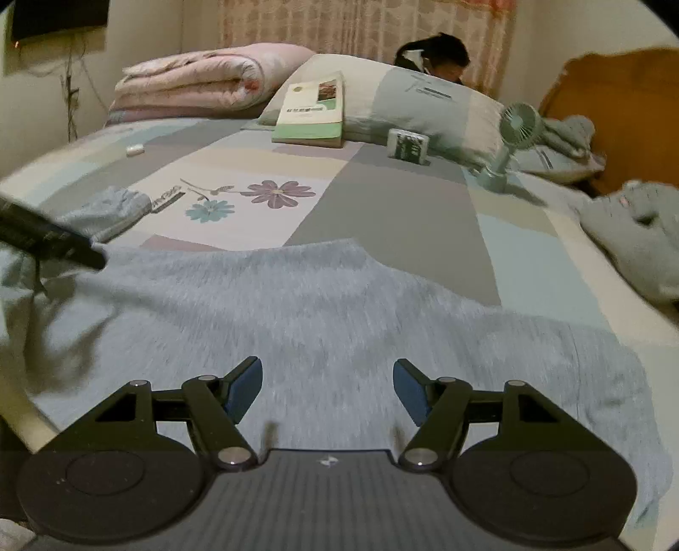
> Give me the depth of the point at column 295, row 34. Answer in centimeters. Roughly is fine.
185cm
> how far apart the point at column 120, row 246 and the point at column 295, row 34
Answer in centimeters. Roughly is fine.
248cm
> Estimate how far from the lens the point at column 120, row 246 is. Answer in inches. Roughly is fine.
13in
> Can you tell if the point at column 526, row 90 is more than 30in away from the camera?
Yes
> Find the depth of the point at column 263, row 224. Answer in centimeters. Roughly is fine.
38cm
